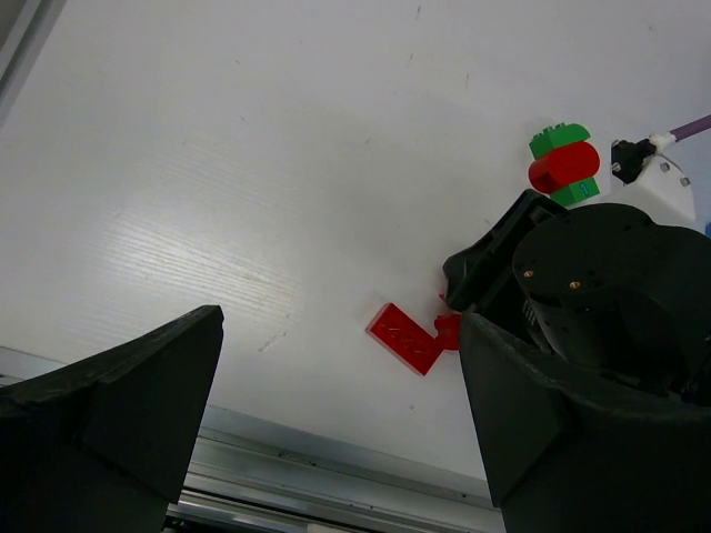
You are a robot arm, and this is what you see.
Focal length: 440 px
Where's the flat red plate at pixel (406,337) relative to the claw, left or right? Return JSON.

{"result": "right"}

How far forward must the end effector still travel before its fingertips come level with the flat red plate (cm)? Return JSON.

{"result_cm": 11.6}

